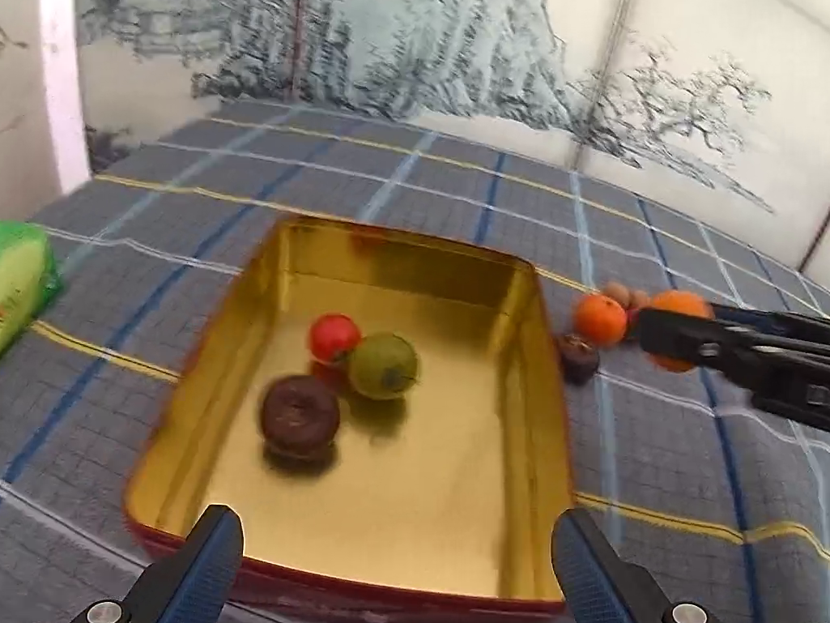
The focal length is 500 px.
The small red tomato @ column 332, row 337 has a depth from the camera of 27.6 centimetres.
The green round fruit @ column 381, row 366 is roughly 3.8 centimetres across.
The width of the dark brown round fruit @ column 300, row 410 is 3.9 centimetres.
